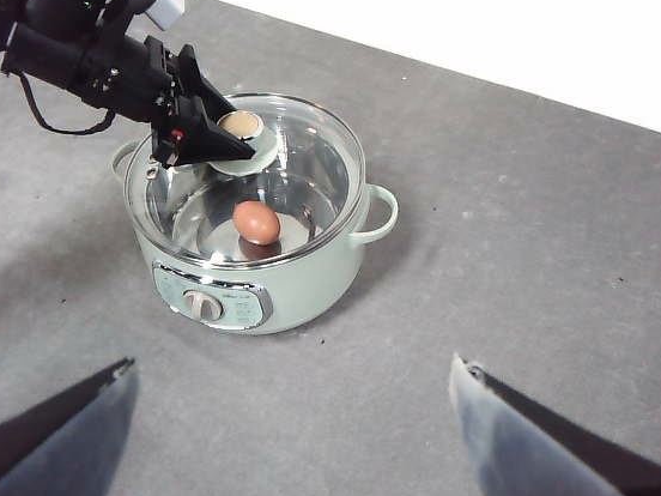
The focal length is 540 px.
Query: To end up at the knob at pixel x=204, y=306, should the lid at pixel x=310, y=182 be nudged left or right?
a: left b: right
Result: a: left
Query: Does the egg at pixel x=256, y=222 measure more than 3 inches in width?
a: Yes b: No
Result: b: No
Query: To get the egg at pixel x=256, y=222 onto the knob at pixel x=204, y=306, is the required image direction down or up?
a: down b: up
Result: a: down
Query: If someone slid the lid at pixel x=310, y=182 over to the knob at pixel x=204, y=306, would it travel up or down in the frame?
a: up b: down
Result: b: down
Query: The lid at pixel x=310, y=182 remains still. In the picture, must the pot at pixel x=232, y=284 travel down or up to get to it?
a: down b: up
Result: b: up
